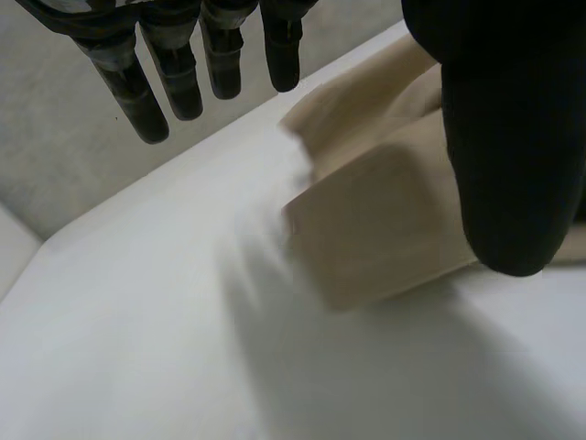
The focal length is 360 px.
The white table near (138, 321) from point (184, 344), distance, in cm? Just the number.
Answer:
7.5
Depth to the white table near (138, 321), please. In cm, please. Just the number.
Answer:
33.7
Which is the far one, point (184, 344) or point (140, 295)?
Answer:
point (140, 295)
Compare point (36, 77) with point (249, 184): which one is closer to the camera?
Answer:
point (249, 184)
